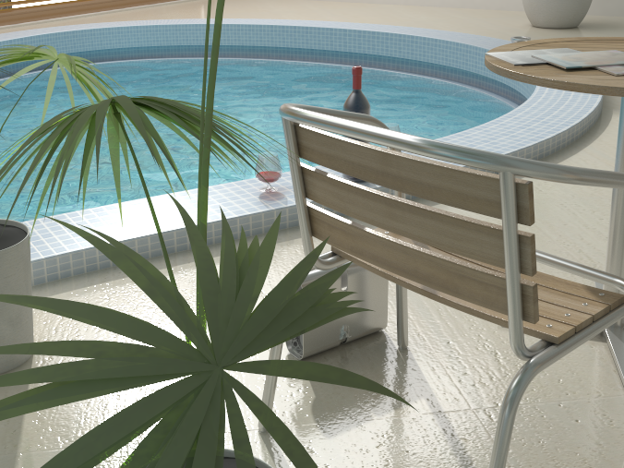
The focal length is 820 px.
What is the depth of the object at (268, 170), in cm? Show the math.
Endpoints: (269, 152), (269, 192)
Physical span ≈ 14.8 cm
Span in the image = 192 − 152 = 40 px
Distance = focal length × physical span / span in the image = 820 × 14.8 / 40 = 303.4 cm
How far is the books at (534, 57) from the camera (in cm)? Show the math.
Endpoints: (494, 55), (578, 51)
Physical span ≈ 20.5 cm
Span in the image = √((578 − 494)² + (55 − 51)²) = 84 px
Distance = focal length × physical span / span in the image = 820 × 20.5 / 84 = 200.1 cm
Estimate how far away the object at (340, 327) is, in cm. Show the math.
Endpoints: (370, 271), (298, 359)
Physical span ≈ 29.1 cm
Span in the image = √((370 − 298)² + (359 − 271)²) = 114 px
Distance = focal length × physical span / span in the image = 820 × 29.1 / 114 = 209.3 cm
